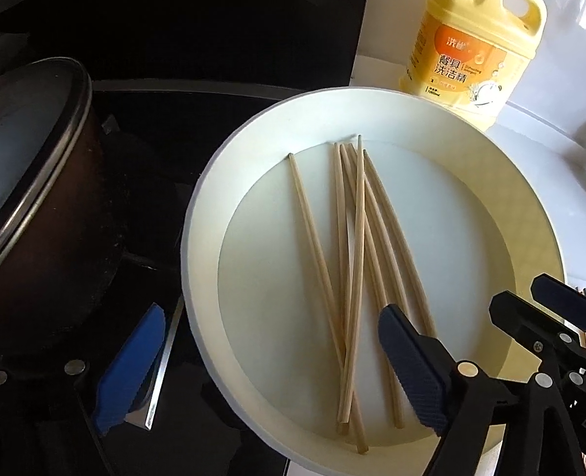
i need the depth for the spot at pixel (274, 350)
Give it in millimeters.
189

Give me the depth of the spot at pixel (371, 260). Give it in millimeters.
220

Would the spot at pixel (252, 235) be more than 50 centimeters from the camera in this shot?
No.

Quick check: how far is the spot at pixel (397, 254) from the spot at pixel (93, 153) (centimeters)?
21.7

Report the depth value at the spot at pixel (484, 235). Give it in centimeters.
24.4

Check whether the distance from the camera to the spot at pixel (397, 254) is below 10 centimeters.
No.

